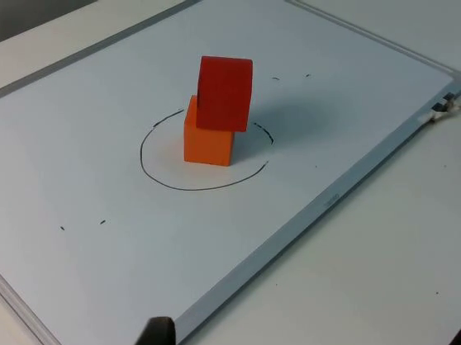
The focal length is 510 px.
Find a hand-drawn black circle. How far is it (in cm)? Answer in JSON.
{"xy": [223, 186], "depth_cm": 51.5}
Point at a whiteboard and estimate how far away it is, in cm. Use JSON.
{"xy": [58, 175], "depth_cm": 52.5}
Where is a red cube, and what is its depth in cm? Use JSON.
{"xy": [225, 77], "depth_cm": 46.8}
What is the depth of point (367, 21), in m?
0.74
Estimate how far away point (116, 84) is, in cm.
62.8
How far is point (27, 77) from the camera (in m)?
0.64
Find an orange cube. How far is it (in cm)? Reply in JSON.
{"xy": [206, 146], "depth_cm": 51.5}
